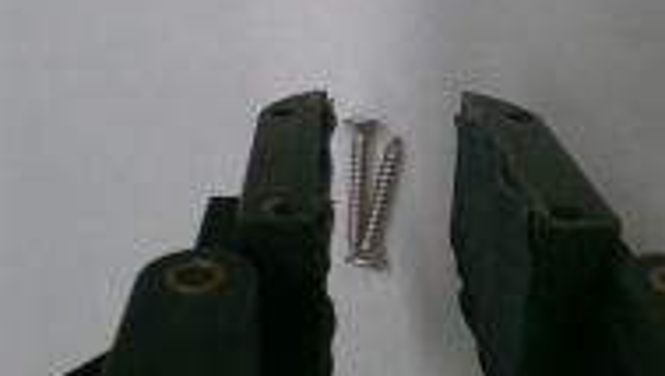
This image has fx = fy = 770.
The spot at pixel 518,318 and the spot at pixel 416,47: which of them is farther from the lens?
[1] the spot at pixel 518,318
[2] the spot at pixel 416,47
2
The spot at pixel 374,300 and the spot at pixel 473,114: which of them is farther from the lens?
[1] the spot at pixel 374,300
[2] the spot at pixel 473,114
1
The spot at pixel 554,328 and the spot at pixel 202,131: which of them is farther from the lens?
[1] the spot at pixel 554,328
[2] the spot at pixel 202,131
2
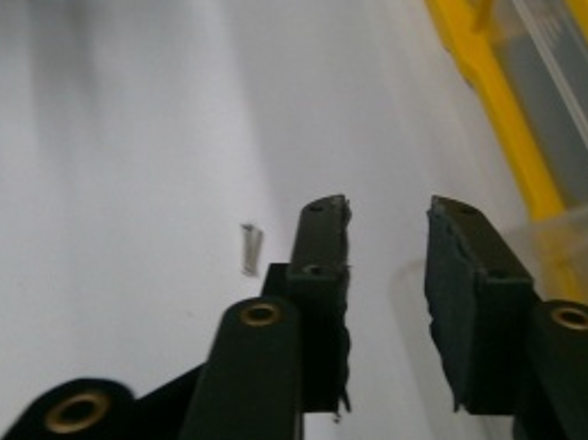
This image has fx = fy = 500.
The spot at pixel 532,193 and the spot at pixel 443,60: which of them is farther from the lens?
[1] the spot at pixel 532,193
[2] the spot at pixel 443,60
2
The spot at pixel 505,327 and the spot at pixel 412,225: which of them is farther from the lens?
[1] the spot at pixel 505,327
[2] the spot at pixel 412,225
2
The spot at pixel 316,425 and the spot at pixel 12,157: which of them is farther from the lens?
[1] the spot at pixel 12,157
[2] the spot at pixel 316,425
1
